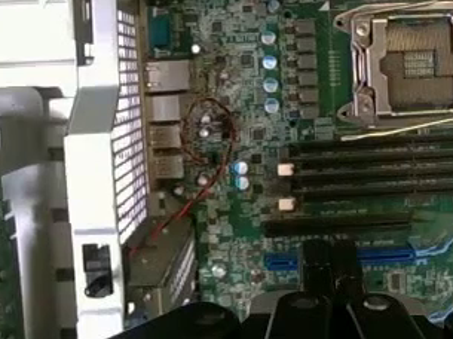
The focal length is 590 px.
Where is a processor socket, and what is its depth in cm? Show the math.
Pixel: (419, 54)
Opposite edges: (415, 4), (422, 116)
Size in pixels = sqrt((422 - 415)**2 + (116 - 4)**2) = 112 px
Real size ~ 6.9 cm
Depth = focal length * real size / size in pixels = 590 * 6.9 / 112 = 36.3 cm
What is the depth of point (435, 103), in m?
0.358
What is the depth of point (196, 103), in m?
0.358
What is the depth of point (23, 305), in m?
0.368
